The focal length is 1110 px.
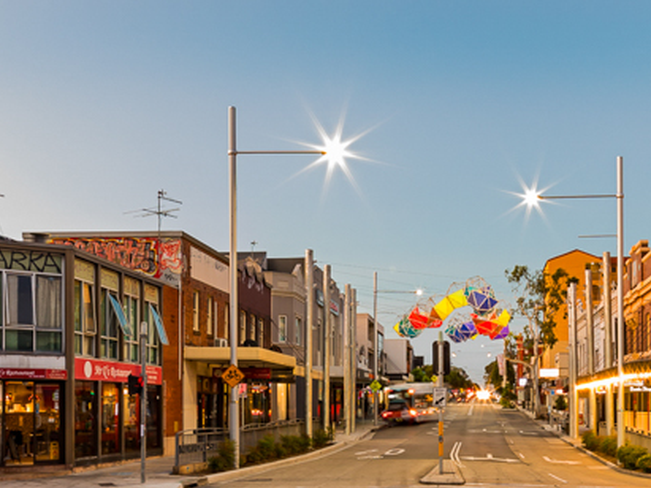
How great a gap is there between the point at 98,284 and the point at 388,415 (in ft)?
155

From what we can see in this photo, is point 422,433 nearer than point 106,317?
No

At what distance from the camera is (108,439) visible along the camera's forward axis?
3491 cm

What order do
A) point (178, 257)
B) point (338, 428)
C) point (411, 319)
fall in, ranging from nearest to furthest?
point (178, 257), point (411, 319), point (338, 428)

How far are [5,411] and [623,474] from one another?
1766 cm

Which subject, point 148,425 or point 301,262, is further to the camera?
point 301,262

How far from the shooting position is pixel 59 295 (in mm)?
31650

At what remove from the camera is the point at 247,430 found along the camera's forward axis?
36.9 m

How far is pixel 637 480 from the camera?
29829 millimetres

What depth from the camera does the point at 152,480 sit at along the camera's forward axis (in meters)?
27.9

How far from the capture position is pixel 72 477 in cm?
2846

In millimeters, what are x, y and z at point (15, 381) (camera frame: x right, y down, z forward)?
(-8169, 3670, 30631)

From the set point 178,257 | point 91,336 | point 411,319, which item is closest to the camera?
point 91,336

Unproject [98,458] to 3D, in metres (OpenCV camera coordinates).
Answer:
(-6.53, 6.29, 33.26)

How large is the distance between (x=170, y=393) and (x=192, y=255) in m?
5.99

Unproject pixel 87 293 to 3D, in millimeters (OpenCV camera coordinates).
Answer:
(-6813, 1471, 33266)

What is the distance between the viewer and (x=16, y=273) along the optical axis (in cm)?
3067

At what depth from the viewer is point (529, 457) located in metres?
41.0

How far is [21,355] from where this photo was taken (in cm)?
3035

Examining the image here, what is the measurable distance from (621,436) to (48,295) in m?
20.4

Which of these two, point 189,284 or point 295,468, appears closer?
point 295,468

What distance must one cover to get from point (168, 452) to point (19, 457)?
27.4ft

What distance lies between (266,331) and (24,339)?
90.3 ft
